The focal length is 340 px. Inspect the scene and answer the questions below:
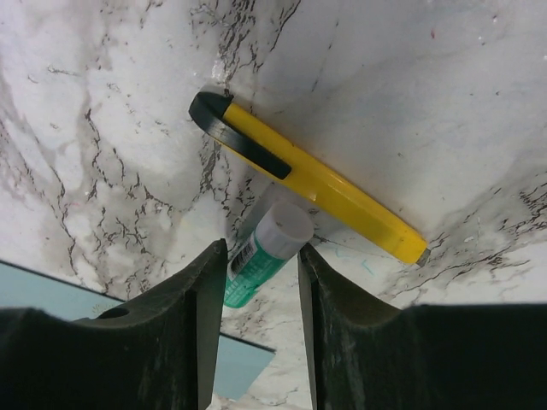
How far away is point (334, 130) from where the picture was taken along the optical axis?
0.369 feet

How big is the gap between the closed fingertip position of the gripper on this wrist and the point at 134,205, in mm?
63

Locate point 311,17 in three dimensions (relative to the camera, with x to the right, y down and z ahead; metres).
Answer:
(0.010, -0.052, 0.092)

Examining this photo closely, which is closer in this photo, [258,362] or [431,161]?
[431,161]

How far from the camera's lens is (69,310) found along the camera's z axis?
23.8 cm

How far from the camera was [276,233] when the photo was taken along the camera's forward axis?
5.02 inches

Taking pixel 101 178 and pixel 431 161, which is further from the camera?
pixel 101 178

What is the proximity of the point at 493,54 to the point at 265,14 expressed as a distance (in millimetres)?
63

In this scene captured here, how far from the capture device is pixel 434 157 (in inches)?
4.43

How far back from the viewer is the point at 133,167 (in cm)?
13.9

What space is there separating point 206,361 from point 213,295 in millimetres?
21

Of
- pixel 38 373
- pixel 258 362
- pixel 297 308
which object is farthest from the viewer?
pixel 258 362

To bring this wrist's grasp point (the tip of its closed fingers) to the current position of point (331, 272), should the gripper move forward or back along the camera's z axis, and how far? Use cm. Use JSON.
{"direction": "back", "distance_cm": 4.3}

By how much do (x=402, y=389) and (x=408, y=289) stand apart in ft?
0.44

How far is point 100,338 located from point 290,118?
0.09 metres

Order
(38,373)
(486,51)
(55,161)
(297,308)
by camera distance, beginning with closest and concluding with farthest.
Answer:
(38,373)
(486,51)
(55,161)
(297,308)

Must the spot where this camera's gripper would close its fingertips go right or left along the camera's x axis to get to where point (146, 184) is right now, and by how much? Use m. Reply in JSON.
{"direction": "left", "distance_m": 0.050}

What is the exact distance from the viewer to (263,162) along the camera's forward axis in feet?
0.37

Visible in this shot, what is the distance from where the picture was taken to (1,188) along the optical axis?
163mm

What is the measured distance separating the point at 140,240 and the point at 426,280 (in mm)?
141

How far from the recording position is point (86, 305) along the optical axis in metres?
0.23

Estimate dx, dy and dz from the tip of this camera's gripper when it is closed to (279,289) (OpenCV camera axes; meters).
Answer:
(0.007, 0.024, 0.028)

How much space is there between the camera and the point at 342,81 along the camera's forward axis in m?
0.10

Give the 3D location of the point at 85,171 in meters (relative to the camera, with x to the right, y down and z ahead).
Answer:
(-0.083, -0.016, 0.145)

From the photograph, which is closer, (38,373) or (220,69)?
(38,373)

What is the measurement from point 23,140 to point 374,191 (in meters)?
0.15

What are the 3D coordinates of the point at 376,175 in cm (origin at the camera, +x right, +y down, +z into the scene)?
(3.6, -1.2, 12.1)
